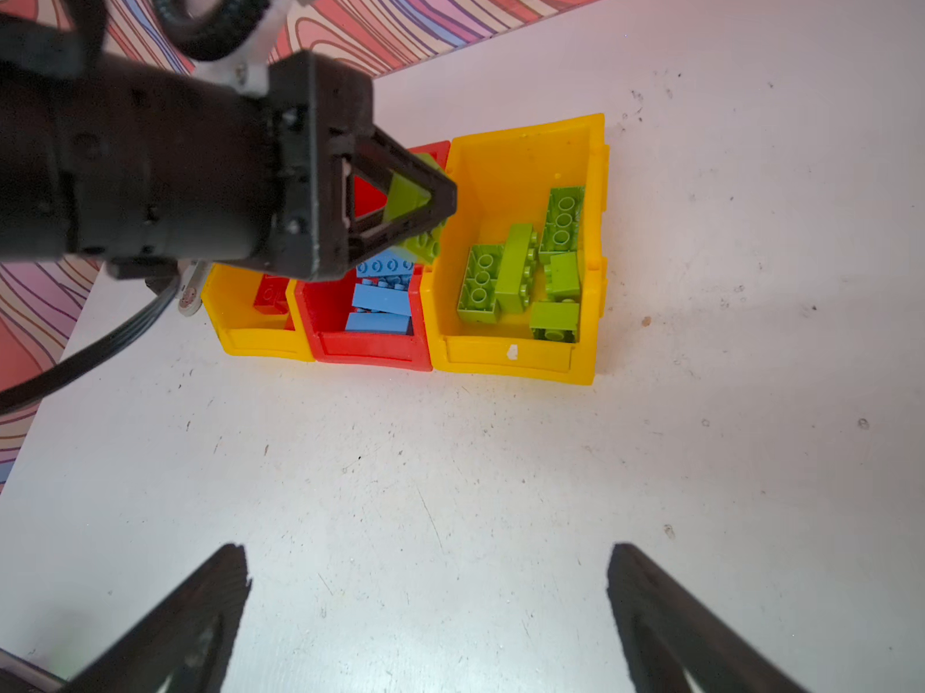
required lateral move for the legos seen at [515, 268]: right
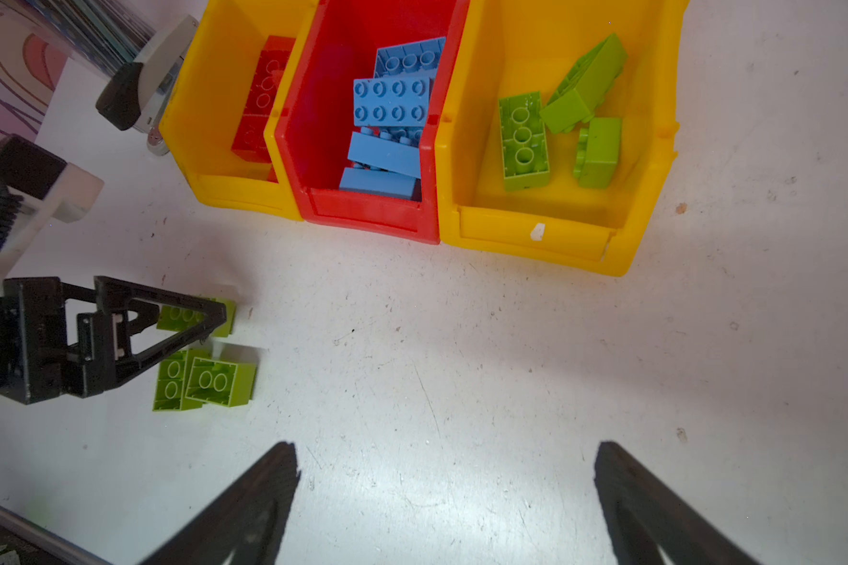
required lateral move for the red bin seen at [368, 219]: left
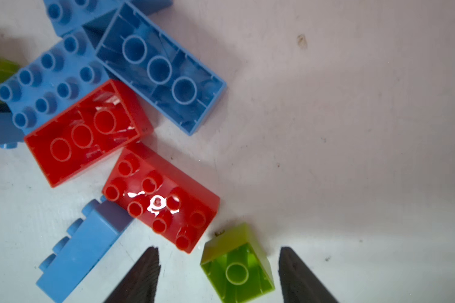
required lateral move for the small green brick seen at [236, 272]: right
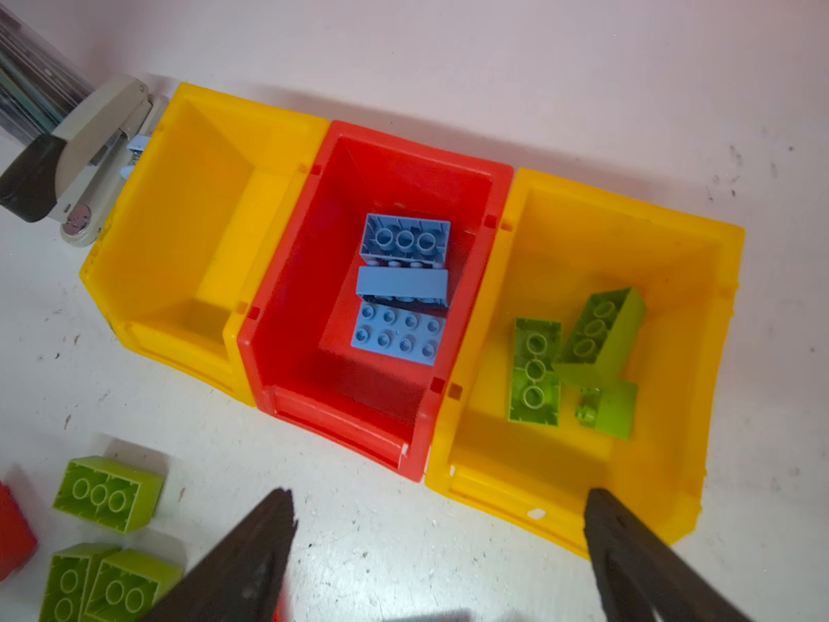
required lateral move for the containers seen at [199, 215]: left
